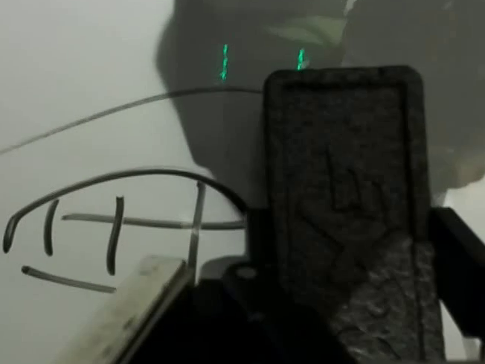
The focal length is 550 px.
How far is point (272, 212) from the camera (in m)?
0.153
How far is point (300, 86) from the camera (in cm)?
15.8
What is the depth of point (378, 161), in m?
0.157
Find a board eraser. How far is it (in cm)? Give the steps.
Pixel: (344, 164)
Endpoints: (272, 222), (429, 208)
Apparent size = √((429 - 272)² + (222 - 208)²) = 158 px
Physical size ≈ 4.5 cm
Distance = focal length · physical size / apparent size = 550 · 4.5 / 158 = 15.7 cm
